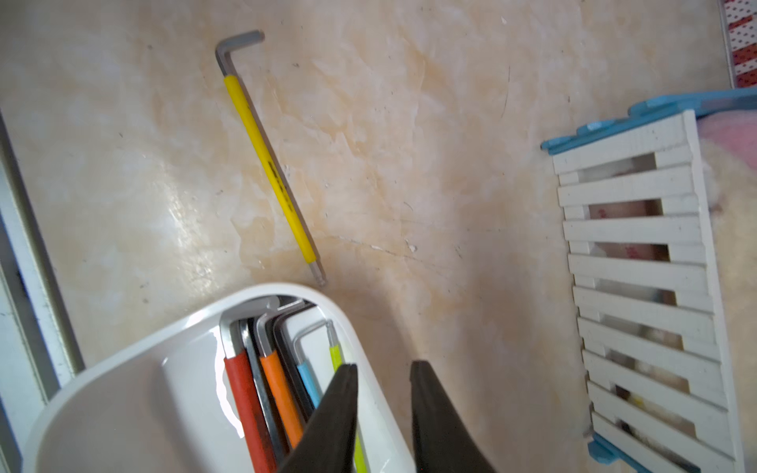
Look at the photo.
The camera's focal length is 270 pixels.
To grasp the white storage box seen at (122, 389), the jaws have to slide left.
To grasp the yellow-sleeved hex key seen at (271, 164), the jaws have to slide left.
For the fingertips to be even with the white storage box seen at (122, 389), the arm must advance 5 centimeters.
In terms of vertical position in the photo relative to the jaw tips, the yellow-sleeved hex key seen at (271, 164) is further up.
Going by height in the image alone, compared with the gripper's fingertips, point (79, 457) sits lower.
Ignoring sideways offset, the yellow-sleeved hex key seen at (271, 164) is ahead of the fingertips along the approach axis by 14 centimeters.
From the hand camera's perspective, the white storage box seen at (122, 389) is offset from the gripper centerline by 7 centimeters down.
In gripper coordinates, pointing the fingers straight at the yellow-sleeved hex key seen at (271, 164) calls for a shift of 8 centimeters left and 4 centimeters up.
